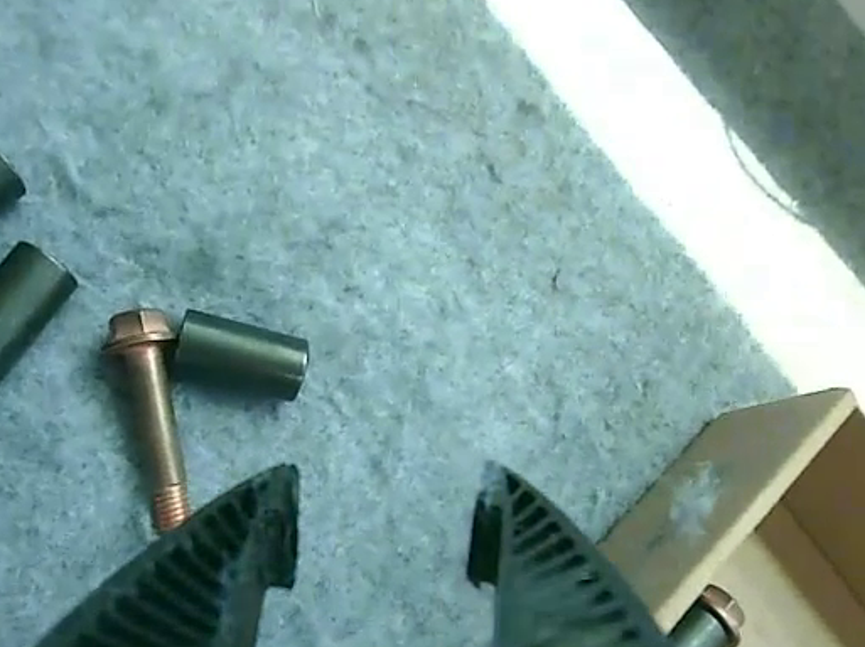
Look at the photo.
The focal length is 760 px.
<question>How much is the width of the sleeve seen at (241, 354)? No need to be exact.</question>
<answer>Around 2 cm, I'd say.</answer>
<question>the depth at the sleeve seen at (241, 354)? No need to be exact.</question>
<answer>The sleeve seen at (241, 354) sits about 20 cm away.</answer>
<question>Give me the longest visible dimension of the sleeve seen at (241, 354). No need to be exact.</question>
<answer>I make the sleeve seen at (241, 354) about 3 cm.</answer>
